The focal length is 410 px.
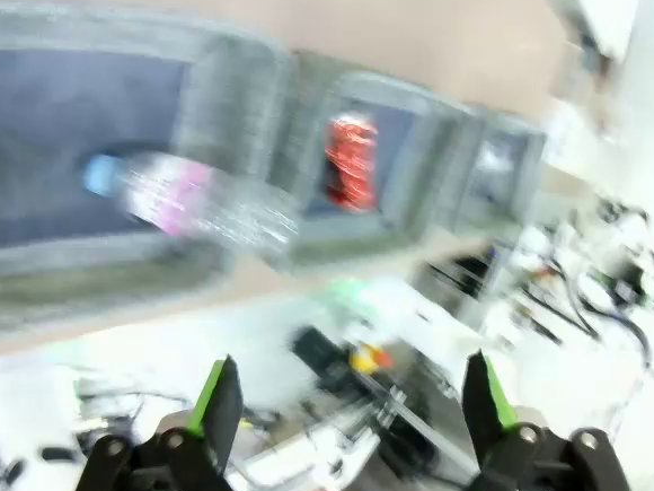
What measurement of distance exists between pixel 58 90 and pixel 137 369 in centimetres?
51.1

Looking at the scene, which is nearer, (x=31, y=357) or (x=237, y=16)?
(x=237, y=16)

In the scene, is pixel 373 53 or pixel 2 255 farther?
pixel 373 53

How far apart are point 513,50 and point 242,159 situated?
1.932ft

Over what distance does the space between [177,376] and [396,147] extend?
552 mm

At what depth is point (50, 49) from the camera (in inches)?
8.80

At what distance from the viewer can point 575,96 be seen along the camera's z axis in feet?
4.816

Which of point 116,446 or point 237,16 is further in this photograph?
point 237,16

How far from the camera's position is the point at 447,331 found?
0.854m

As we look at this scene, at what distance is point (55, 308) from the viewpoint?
263 millimetres

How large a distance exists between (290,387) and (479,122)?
765mm

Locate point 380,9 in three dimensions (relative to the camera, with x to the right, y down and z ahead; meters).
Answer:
(0.060, -0.269, 0.410)

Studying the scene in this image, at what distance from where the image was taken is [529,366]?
3.376 metres

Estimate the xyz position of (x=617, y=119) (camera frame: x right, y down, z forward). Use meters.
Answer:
(2.361, -1.054, 2.625)

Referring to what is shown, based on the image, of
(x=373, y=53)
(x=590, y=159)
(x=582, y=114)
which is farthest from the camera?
(x=590, y=159)

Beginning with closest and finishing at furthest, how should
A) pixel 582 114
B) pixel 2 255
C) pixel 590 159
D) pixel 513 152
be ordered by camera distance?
pixel 2 255, pixel 513 152, pixel 582 114, pixel 590 159

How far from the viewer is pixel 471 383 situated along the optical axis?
0.127 metres

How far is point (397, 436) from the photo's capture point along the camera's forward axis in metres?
2.744

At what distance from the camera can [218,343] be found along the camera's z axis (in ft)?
2.418

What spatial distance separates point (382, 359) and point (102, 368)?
0.724 metres

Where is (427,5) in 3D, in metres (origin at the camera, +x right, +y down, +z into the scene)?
(0.128, -0.309, 0.451)

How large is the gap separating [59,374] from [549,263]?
199.0cm

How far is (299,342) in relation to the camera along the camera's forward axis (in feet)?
2.936
